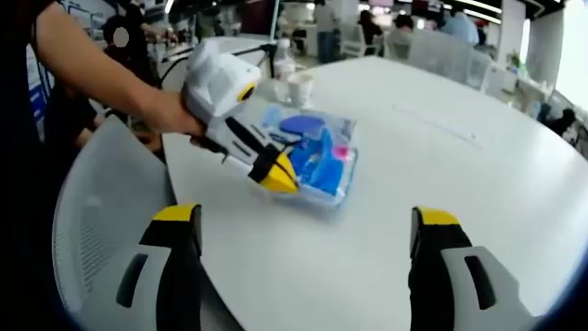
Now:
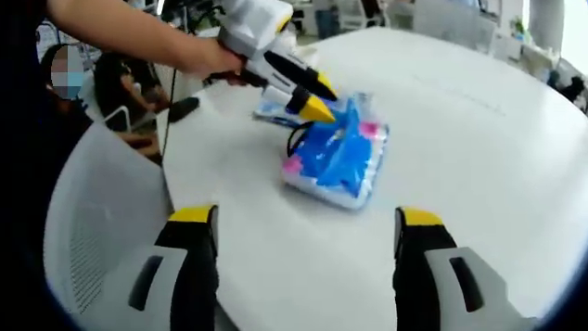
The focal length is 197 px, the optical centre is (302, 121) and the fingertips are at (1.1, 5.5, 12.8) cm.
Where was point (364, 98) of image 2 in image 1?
[349, 123]
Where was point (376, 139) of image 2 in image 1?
[346, 160]
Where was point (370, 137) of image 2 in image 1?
[341, 159]
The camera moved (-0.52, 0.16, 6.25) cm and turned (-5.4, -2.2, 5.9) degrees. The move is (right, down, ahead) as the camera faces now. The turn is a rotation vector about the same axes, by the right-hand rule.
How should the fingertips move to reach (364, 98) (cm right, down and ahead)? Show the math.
In image 1: (349, 123)
Lens distortion: too large to triangulate
Depth by eye: about 34.6 cm
Right of the camera: about 11.4 cm
Down from the camera: about -4.1 cm
From the fingertips = (right, down, depth) - fingertips = (11.4, -4.1, 34.6) - (1.1, 5.5, 12.8) = (10.3, -9.6, 21.8) cm
If I closed now, would that point be between the fingertips? no
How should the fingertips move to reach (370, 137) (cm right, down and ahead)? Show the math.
In image 1: (341, 159)
Lens distortion: too large to triangulate
Depth by eye: about 24.3 cm
Right of the camera: about 8.7 cm
Down from the camera: about 2.1 cm
From the fingertips = (right, down, depth) - fingertips = (8.7, 2.1, 24.3) - (1.1, 5.5, 12.8) = (7.6, -3.4, 11.5) cm
If I closed now, would that point be between the fingertips? no
